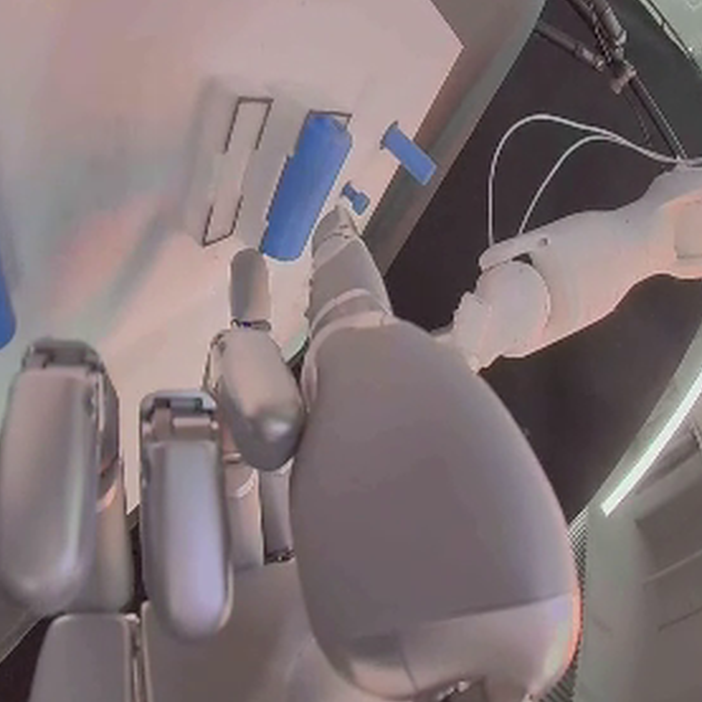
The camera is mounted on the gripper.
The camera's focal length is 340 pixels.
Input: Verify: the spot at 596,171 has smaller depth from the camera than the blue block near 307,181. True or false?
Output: False
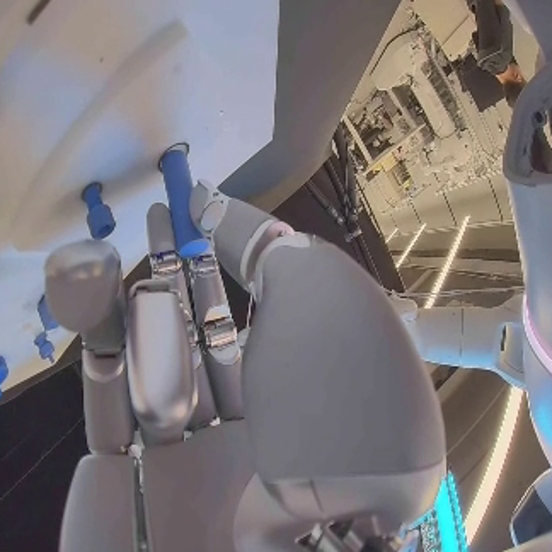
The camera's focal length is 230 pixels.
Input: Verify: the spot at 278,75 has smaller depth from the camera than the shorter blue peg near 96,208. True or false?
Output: False
